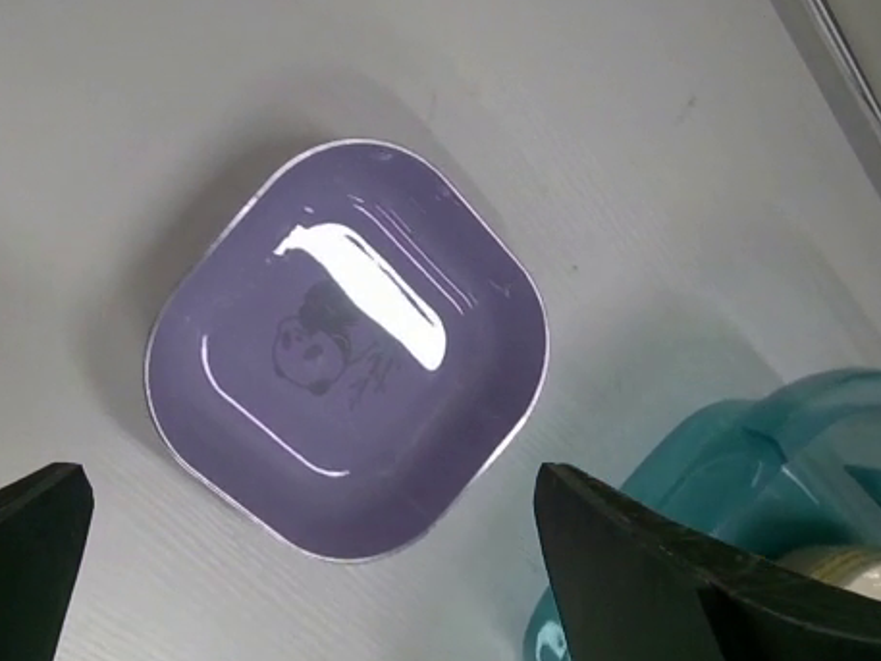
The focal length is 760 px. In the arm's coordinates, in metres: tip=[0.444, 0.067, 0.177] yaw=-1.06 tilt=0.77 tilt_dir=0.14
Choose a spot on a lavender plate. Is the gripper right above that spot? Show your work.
Lavender plate: at (347, 357)
Going straight down, the gripper lands at: (190, 369)
Gap right in the picture ~ 0.067 m
Gap up in the picture ~ 0.000 m
Picture right, in the arm's axes = (cos(yaw), sin(yaw)) = (cos(-1.06), sin(-1.06)) = (0.489, -0.872)
Picture up, in the arm's axes = (-sin(yaw), cos(yaw)) = (0.872, 0.489)
Move = gap right * picture right + gap up * picture up = 0.067 * (0.489, -0.872) + 0.000 * (0.872, 0.489) = (0.033, -0.058) m
Target = tip + move = (0.444, 0.067) + (0.033, -0.058) = (0.477, 0.009) m
Length of the move = sqrt(0.033**2 + (-0.058)**2) = 0.067 m
Lined up (within 0.02 m)? 0.067 >= 0.02, so no
